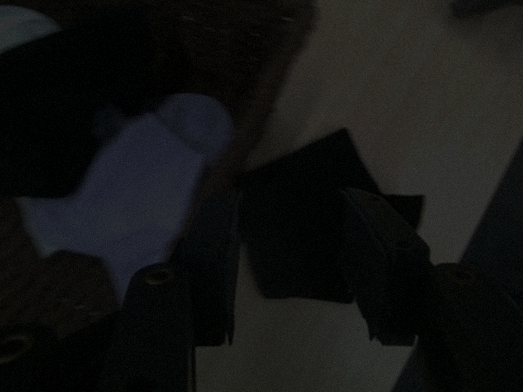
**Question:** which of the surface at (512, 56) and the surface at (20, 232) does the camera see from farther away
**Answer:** surface at (512, 56)

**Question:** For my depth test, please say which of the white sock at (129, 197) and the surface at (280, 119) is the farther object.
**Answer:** surface at (280, 119)

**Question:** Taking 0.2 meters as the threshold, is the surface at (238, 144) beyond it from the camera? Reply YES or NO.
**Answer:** NO

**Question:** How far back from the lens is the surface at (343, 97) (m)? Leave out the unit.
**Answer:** 0.279

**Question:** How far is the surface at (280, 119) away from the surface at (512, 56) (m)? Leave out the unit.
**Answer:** 0.215

